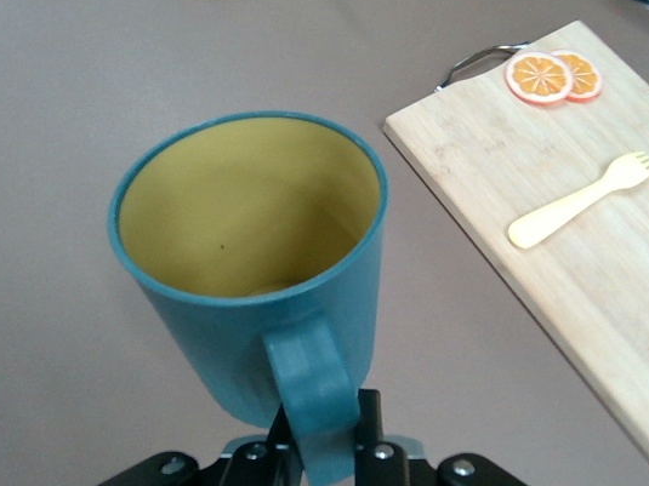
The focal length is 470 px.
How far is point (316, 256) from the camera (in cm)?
21.6
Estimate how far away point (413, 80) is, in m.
0.426
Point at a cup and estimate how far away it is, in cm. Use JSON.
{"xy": [248, 219], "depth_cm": 20.0}
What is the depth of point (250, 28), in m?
0.430
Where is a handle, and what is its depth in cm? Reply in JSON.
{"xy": [539, 223], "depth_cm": 35.6}
